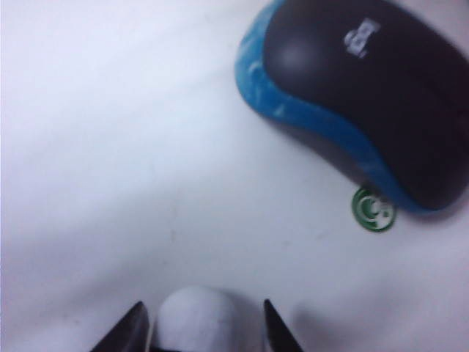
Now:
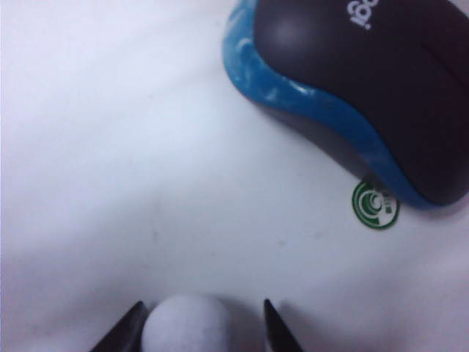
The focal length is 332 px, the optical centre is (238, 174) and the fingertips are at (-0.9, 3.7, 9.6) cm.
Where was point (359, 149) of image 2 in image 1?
[357, 159]
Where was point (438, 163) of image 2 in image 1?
[429, 173]
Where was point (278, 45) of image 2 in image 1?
[285, 68]
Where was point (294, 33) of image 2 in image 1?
[299, 59]
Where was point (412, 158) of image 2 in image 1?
[405, 167]
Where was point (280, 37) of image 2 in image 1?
[287, 61]
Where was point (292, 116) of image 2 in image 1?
[296, 129]
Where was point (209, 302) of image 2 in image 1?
[216, 295]
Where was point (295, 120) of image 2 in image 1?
[300, 132]
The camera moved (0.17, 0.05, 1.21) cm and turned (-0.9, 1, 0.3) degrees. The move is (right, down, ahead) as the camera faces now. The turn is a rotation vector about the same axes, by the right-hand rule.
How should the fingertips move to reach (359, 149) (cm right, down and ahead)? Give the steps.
In image 1: (357, 159)
Lens distortion: small
Corrected for the turn = (357, 159) rotated by (0.9, -1, -0.3) degrees = (351, 153)
Disparity in x = 351 - 359 = -8 px, too small to triangulate
Depth by eye ≈ 9.3 cm
Right of the camera = (x - centre x) · depth / focal length = (359 - 238) · 9.3 / 332 = 3.4 cm
Down from the camera = (y - centre y) · depth / focal length = (149 - 174) · 9.3 / 332 = -0.7 cm
From the fingertips = (right, down, depth) - fingertips = (3.4, -0.7, 9.3) - (-0.9, 3.7, 9.6) = (4.3, -4.4, -0.3) cm
If I closed now, would that point be between the fingertips? no
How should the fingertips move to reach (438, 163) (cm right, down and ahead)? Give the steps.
In image 1: (429, 173)
Lens distortion: small
Corrected for the turn = (429, 173) rotated by (0.9, -1, -0.3) degrees = (421, 167)
Disparity in x = 421 - 438 = -17 px
Pixels from centre = 421 - 238 = 183 px
Depth = (focal length · move right - pixels from centre · move ahead) / disparity = (332 · 0.17 - 183 · 1.21) / (-17) = (56.44 - 221.43) / (-17) = -164.99 / (-17) = 9.7 cm
Right of the camera = (x - centre x) · depth / focal length = (438 - 238) · 9.7 / 332 = 5.8 cm
Down from the camera = (y - centre y) · depth / focal length = (163 - 174) · 9.7 / 332 = -0.3 cm
From the fingertips = (right, down, depth) - fingertips = (5.8, -0.3, 9.7) - (-0.9, 3.7, 9.6) = (6.7, -4.0, 0.1) cm
If I closed now, would that point be between the fingertips? no
